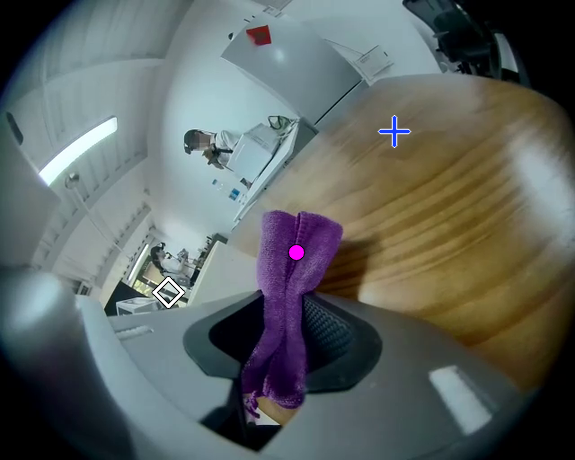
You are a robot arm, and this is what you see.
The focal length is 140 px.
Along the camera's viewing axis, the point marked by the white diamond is 3.1 metres out.
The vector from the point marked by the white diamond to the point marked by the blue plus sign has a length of 5.1 metres.
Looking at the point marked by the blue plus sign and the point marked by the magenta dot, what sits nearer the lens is the point marked by the magenta dot.
